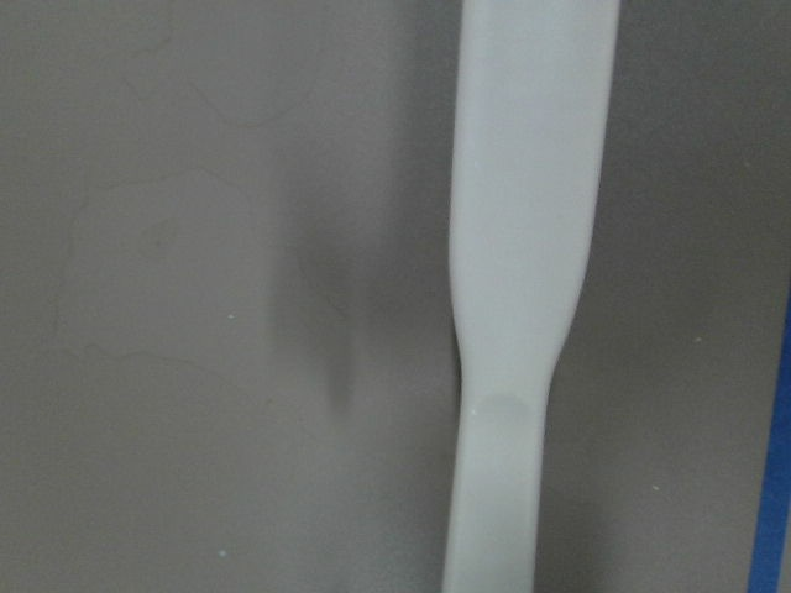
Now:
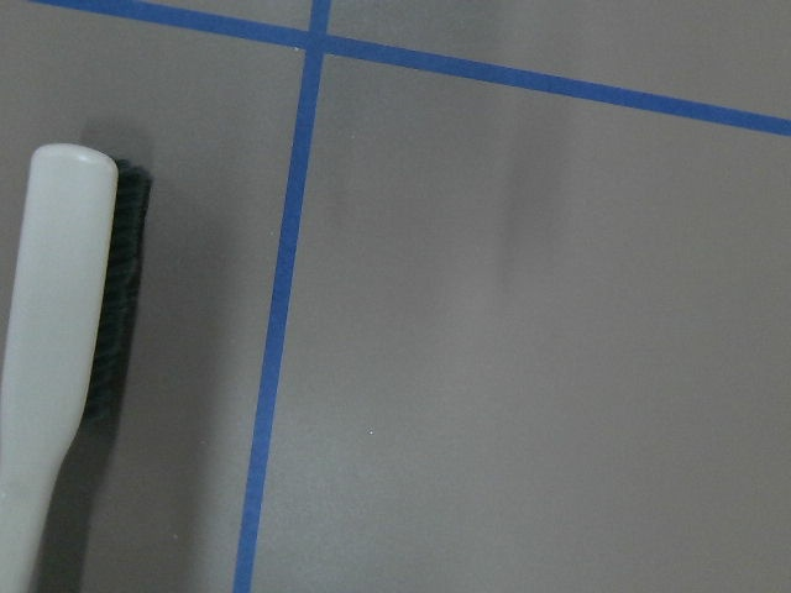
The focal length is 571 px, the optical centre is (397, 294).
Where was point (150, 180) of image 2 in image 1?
out of view
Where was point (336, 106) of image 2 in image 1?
out of view
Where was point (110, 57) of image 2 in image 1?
out of view
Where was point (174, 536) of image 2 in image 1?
[653, 487]
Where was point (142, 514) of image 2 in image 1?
[601, 453]
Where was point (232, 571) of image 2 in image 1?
[749, 543]
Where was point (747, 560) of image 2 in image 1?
out of view
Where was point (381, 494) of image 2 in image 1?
out of view
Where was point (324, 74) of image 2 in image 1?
out of view
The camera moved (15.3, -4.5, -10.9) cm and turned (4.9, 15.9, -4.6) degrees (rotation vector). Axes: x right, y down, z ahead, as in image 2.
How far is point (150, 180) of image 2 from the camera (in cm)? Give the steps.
Same point in image 1: out of view, so can't triangulate
Estimated depth ≈ 31.3 cm
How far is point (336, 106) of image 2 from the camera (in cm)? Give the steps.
Same point in image 1: out of view, so can't triangulate
Estimated depth ≈ 32.0 cm
